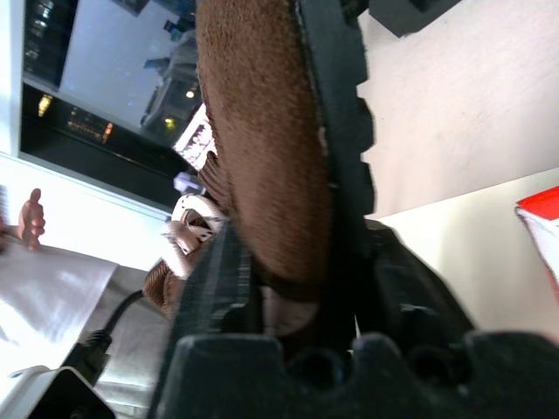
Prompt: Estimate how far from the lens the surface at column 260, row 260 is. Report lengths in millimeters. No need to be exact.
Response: 63

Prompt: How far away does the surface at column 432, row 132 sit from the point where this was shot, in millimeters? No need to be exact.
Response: 320

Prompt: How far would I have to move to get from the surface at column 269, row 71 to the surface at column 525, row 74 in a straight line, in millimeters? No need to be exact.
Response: 285

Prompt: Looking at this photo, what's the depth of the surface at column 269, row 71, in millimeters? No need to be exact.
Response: 58

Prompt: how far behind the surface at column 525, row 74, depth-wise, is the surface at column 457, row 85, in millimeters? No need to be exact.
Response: 54

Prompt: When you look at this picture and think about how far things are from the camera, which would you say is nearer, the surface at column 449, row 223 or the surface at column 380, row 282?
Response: surface at column 380, row 282

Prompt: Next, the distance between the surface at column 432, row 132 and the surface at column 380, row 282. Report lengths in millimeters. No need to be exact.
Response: 299

